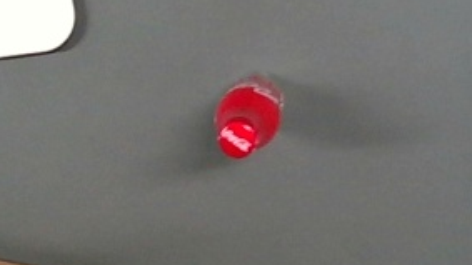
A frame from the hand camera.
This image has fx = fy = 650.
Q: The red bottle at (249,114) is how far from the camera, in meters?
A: approx. 0.475 metres
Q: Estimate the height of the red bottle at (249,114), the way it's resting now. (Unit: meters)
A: approx. 0.158 metres
